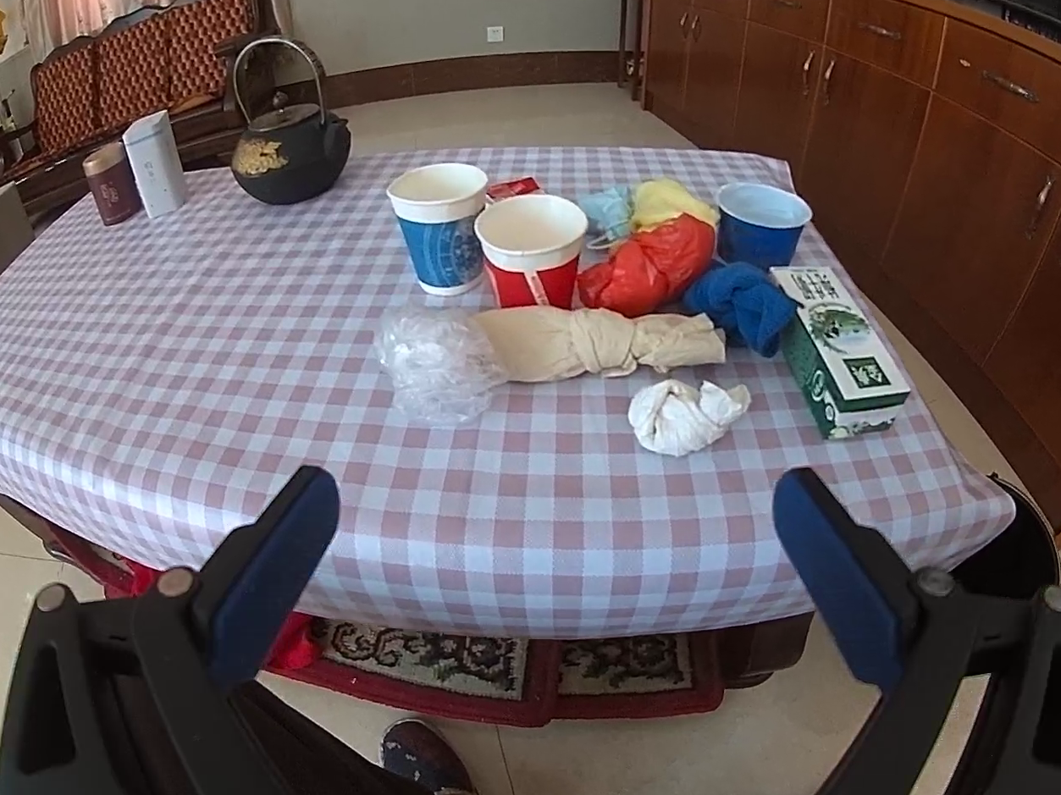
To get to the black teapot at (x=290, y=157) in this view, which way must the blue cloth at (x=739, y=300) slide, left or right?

left

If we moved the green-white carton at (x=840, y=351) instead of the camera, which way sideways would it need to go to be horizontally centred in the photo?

left

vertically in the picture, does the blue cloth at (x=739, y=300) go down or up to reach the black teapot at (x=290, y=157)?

up

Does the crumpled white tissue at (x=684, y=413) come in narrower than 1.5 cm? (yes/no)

no

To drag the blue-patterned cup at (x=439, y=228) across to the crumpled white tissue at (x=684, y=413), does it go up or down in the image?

down

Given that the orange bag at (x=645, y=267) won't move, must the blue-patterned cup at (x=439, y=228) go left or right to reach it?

right

